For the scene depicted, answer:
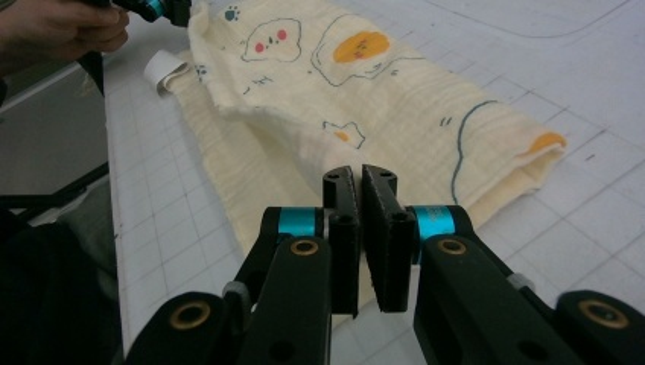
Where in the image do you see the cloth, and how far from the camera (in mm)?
[365, 84], 202 mm

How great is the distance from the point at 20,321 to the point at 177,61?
0.238 meters

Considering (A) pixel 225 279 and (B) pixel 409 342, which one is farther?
(A) pixel 225 279

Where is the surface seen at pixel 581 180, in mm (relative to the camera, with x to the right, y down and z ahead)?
(108, -1, 136)

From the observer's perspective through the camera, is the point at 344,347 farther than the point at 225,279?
No

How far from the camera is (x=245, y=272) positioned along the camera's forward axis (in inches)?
2.82

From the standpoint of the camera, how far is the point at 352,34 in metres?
0.234

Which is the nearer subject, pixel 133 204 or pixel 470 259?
pixel 470 259

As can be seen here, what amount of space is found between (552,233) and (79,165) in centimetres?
177.1

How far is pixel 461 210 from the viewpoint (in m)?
0.083

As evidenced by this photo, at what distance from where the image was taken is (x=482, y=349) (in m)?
0.047

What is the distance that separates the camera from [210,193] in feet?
0.657

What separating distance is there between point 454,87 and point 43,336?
0.325m

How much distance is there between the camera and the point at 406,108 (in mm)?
178

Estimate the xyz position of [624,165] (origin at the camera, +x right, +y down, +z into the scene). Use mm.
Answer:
(124, -7, 135)

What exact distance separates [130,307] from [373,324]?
0.127 metres

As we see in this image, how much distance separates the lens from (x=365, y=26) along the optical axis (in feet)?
0.769

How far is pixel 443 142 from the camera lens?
0.160 meters
